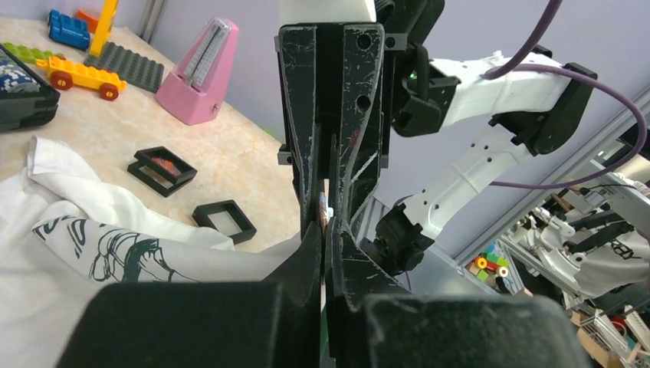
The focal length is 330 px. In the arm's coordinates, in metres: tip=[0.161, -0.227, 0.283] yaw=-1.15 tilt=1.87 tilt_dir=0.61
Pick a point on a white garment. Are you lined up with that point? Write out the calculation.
White garment: at (55, 202)
Where the gripper would land if it went straight down: below the image
Gap right in the image ~ -0.197 m
Gap up in the image ~ 0.168 m
Image right, in the arm's axes = (cos(yaw), sin(yaw)) = (cos(-1.15), sin(-1.15)) = (0.408, -0.913)
Image up, in the arm's axes = (-sin(yaw), cos(yaw)) = (0.913, 0.408)
Move = gap right * image right + gap up * image up = -0.197 * (0.408, -0.913) + 0.168 * (0.913, 0.408) = (0.073, 0.248) m
Target = tip + move = (0.161, -0.227) + (0.073, 0.248) = (0.234, 0.021) m
Length of the move = sqrt(0.073**2 + 0.248**2) = 0.259 m
Lined up (within 0.02 m)? 0.259 >= 0.02, so no
